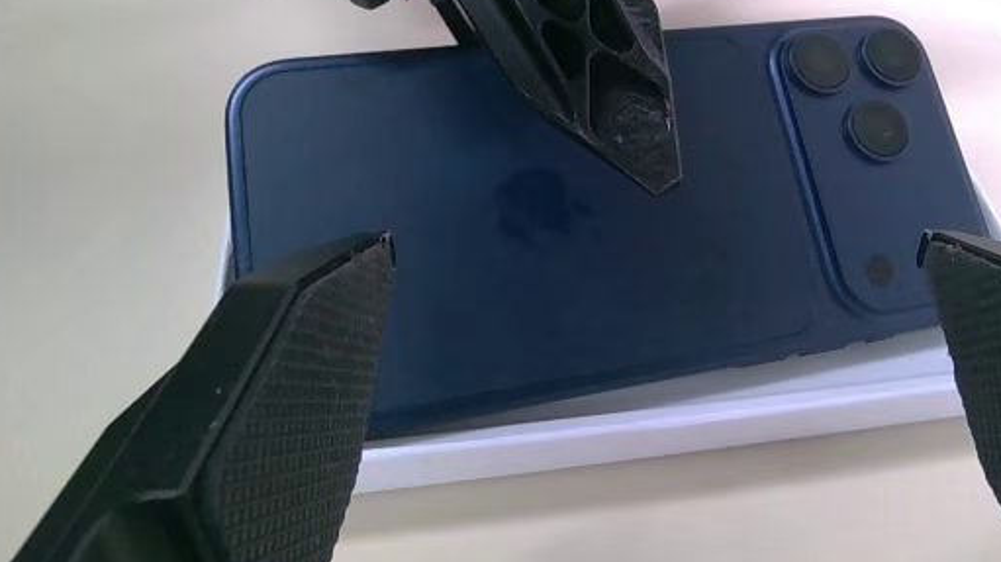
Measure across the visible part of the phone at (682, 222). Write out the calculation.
Real span ≈ 16.1 cm
Endpoints: (233, 256), (975, 200)
Span in the image = √((975 − 233)² + (256 − 200)²) = 744 px
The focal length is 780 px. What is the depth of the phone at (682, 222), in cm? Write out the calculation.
Depth = focal length × real span / span in the image = 780 × 16.1 / 744 = 16.9 cm
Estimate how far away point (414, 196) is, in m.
0.149
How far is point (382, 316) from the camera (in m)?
0.094
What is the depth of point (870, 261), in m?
0.165
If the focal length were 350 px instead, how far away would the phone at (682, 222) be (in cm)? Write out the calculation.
Depth = focal length × real span / span in the image = 350 × 16.1 / 744 = 7.6 cm
